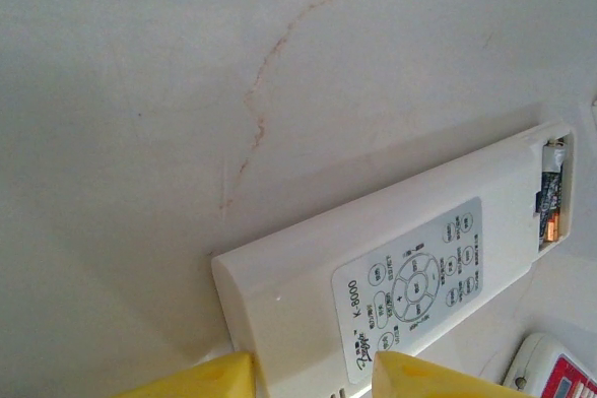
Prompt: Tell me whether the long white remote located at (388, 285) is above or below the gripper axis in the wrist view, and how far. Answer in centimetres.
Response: 1.1 cm up.

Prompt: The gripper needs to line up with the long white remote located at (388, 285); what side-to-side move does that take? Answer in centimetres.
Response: 2.0 cm right.

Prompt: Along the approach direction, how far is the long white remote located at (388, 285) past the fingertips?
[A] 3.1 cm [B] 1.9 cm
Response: B

